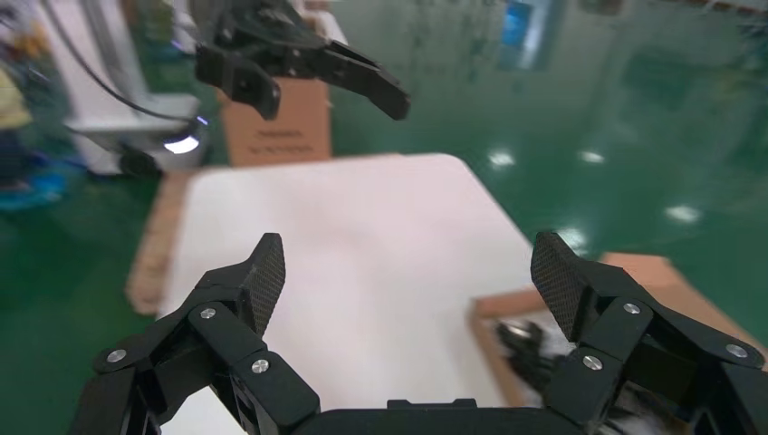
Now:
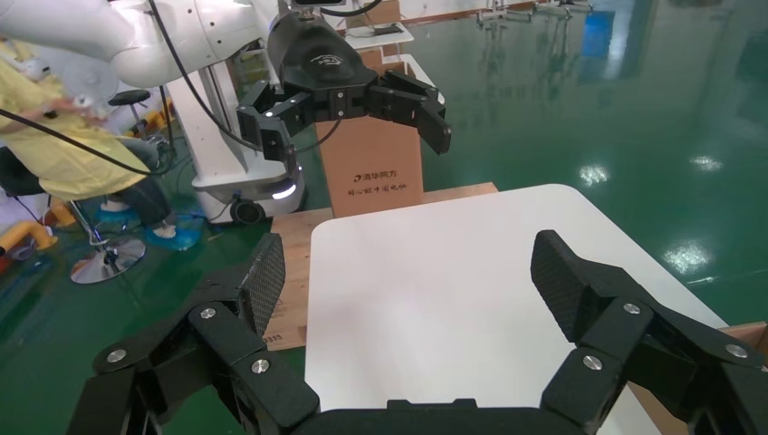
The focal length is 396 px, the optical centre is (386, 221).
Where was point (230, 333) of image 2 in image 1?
on the gripper
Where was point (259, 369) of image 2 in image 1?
on the gripper
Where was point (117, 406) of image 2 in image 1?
on the gripper
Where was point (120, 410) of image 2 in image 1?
on the gripper
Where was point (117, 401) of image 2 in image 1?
on the gripper
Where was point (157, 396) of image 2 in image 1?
on the gripper
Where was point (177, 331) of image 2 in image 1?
on the gripper
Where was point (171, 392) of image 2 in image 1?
on the gripper
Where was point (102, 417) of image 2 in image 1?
on the gripper
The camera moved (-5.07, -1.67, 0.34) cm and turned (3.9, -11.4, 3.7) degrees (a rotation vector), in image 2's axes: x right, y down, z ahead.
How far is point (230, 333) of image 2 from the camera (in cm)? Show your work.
Same point in image 1: it moves with the camera, so can't triangulate
Estimated depth ~ 9.1 cm
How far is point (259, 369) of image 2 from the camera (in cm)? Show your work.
Same point in image 1: it moves with the camera, so can't triangulate
Estimated depth ~ 8.1 cm
